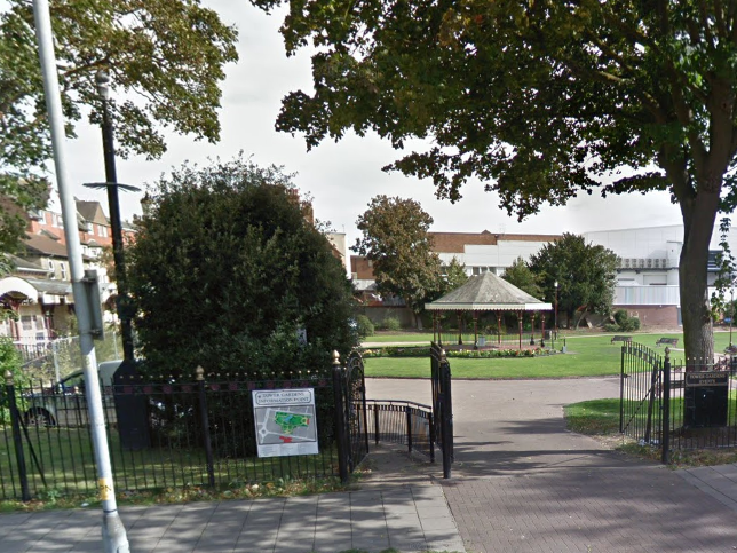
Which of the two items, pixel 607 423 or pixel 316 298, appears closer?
pixel 316 298

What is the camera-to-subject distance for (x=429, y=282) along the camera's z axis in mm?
43818

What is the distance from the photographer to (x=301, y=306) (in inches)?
295

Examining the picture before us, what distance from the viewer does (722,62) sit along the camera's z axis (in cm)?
658

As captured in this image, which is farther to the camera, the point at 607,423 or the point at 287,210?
the point at 607,423

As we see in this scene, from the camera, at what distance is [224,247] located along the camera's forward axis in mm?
7075

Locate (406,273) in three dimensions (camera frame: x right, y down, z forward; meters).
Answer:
(3.75, -0.33, 43.48)

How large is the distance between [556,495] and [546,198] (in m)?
7.04

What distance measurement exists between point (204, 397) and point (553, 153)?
7.06m

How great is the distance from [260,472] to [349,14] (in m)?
6.66

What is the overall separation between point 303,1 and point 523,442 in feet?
26.8

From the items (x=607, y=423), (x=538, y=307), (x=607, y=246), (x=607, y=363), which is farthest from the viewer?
(x=607, y=246)

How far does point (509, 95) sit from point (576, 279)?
129 feet

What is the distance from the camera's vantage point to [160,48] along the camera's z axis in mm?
10360

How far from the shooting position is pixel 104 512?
417cm

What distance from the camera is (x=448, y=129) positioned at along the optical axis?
29.3 feet

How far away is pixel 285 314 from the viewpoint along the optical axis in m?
7.23

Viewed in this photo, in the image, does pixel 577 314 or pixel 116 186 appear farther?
pixel 577 314

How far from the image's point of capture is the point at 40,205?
1151cm

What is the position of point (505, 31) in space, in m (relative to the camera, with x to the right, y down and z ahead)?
(2.03, -3.63, 6.60)

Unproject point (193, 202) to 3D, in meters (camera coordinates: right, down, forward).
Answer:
(-2.79, -1.19, 7.36)

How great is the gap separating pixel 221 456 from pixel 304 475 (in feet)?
5.69

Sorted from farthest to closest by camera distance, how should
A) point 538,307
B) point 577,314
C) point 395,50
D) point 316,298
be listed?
point 577,314, point 538,307, point 316,298, point 395,50
